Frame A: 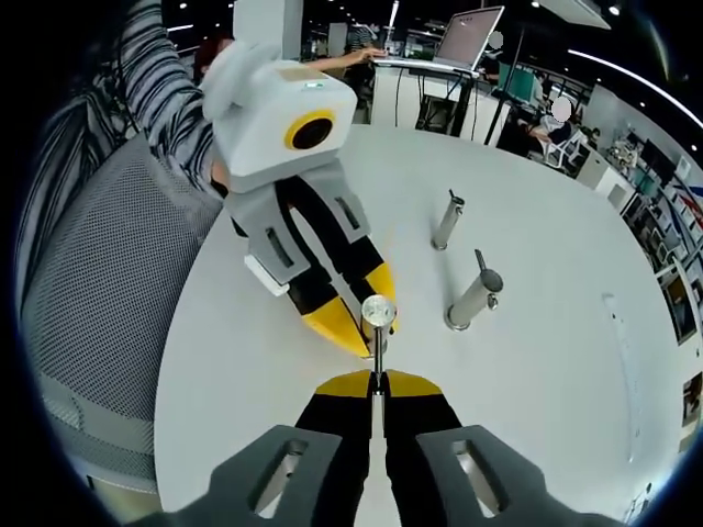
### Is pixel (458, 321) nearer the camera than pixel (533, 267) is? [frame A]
Yep

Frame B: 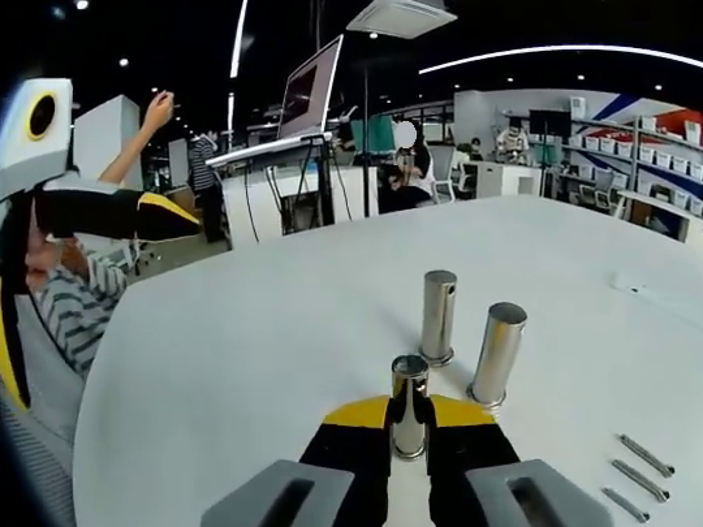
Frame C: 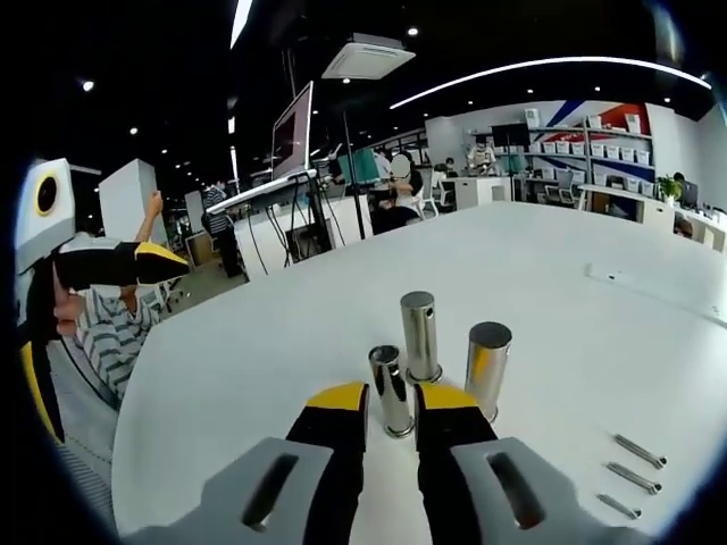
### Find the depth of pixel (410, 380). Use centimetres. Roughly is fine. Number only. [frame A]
10

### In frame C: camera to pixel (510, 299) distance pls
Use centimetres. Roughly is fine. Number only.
22

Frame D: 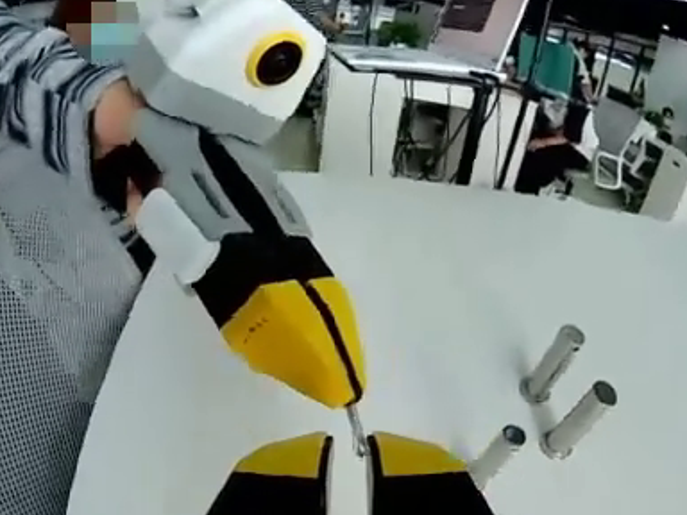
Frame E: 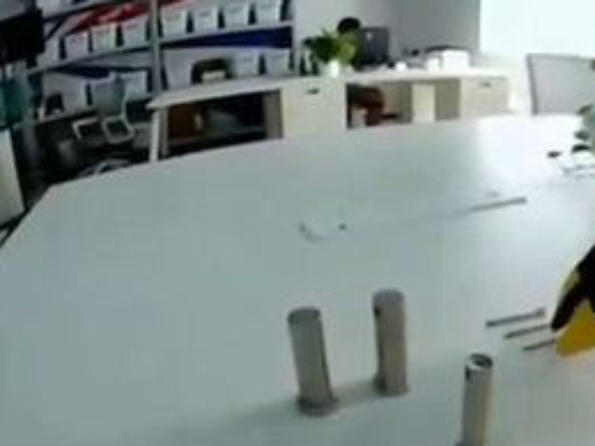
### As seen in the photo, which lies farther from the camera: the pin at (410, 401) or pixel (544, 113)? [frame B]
pixel (544, 113)

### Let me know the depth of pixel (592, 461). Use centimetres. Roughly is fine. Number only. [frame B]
7

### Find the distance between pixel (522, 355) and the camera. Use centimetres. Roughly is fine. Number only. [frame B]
16

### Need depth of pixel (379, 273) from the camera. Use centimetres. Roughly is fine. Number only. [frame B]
31

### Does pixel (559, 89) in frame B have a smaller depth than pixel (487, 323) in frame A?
Nope

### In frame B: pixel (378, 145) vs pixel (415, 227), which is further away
pixel (378, 145)

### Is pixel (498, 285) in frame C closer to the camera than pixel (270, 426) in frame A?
Nope

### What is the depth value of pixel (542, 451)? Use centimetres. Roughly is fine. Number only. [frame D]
21

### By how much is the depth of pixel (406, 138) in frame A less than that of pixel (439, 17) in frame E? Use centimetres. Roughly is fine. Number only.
432

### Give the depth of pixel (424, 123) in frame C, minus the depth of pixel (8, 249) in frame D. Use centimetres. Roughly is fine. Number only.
491

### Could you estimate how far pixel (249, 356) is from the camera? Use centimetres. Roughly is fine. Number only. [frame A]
16

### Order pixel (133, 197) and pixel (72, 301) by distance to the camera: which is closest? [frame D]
pixel (133, 197)

